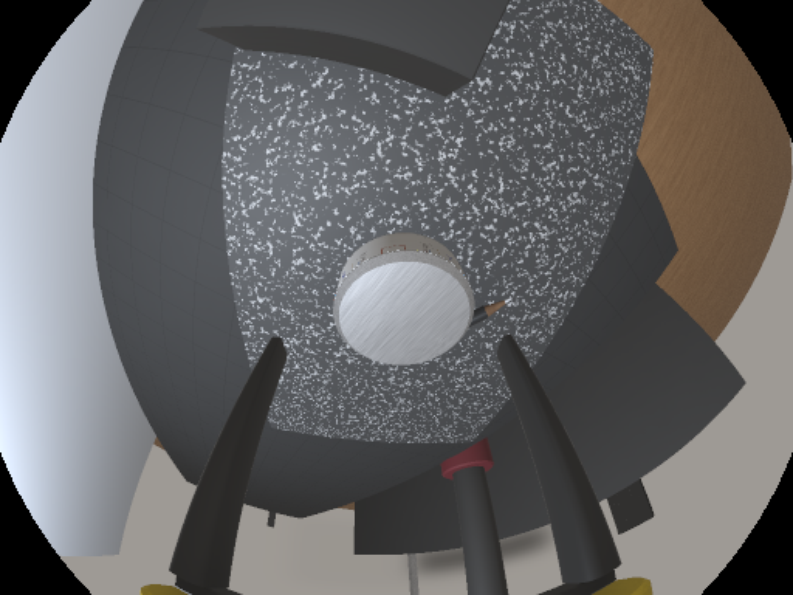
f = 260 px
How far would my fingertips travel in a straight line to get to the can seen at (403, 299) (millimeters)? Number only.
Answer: 32
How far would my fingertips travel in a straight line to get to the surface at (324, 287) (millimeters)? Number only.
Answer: 80
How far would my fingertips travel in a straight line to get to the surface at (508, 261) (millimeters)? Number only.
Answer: 107
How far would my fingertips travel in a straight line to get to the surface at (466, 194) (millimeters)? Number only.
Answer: 99
